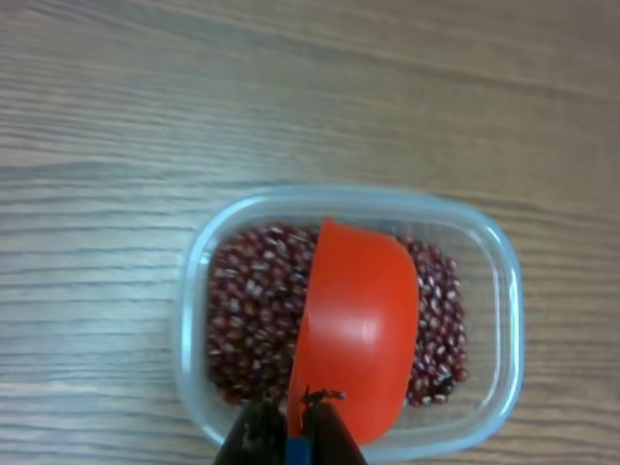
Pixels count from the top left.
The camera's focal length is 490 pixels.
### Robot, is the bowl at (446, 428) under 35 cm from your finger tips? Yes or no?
Yes.

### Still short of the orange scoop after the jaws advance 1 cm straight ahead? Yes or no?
Yes.

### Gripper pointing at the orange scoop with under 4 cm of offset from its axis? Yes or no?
Yes.

